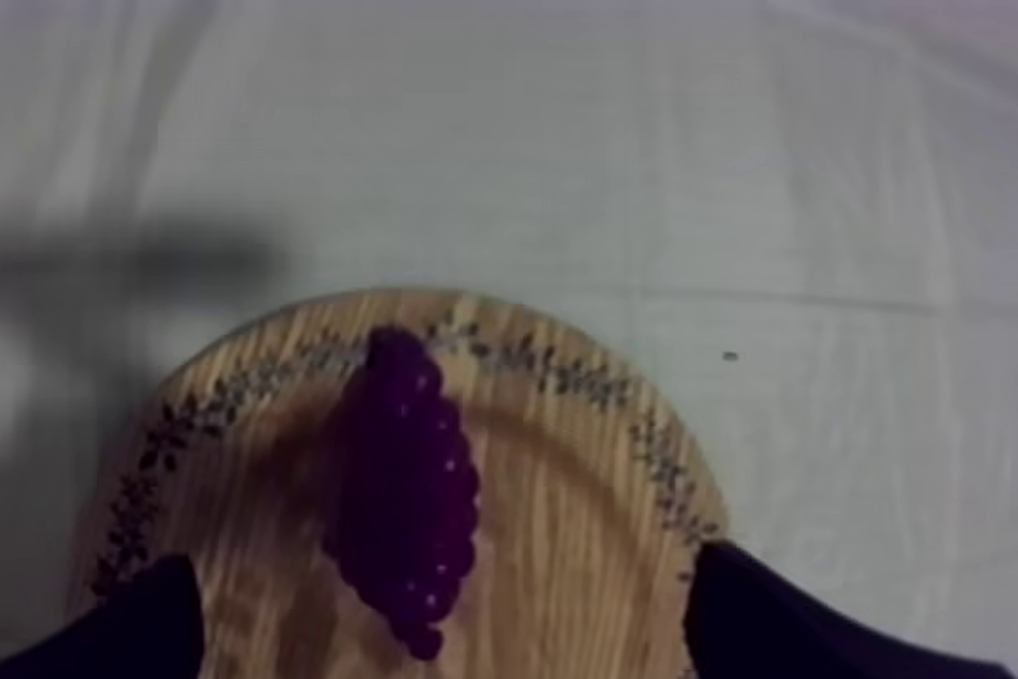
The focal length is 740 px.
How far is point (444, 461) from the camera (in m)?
0.35
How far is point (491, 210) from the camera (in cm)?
36.6
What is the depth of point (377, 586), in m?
0.34
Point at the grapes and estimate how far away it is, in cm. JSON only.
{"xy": [406, 485], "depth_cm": 34.3}
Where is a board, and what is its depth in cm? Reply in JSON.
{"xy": [575, 516], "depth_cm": 36.2}
